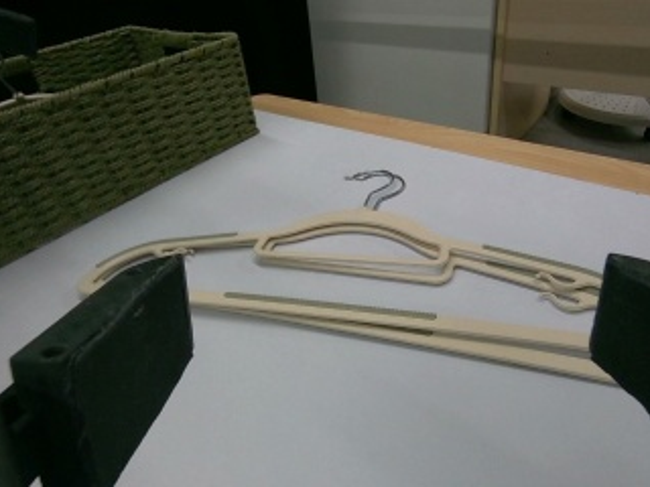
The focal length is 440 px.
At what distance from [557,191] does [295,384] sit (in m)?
0.281

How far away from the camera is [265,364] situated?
278 mm

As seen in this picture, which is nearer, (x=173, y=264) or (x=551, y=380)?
(x=173, y=264)

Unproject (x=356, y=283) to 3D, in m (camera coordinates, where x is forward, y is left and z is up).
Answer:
(0.324, -0.024, -0.029)

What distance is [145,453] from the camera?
242 mm

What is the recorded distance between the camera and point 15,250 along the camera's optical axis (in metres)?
0.417

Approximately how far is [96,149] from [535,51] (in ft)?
4.353

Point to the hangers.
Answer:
(326,305)

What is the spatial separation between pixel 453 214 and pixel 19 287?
14.71 inches

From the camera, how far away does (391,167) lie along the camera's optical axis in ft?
1.493

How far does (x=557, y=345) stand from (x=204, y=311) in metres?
0.236

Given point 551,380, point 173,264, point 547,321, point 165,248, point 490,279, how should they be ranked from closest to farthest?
point 173,264 → point 551,380 → point 547,321 → point 490,279 → point 165,248

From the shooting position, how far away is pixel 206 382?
0.899 ft

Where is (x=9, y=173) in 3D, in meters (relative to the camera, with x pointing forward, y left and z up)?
(0.397, 0.273, 0.061)

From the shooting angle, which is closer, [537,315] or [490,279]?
[537,315]

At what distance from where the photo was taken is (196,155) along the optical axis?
520 millimetres

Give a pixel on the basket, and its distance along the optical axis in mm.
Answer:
[124,112], 450 mm

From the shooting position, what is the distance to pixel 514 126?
1.638 meters

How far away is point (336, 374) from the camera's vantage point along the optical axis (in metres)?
0.263
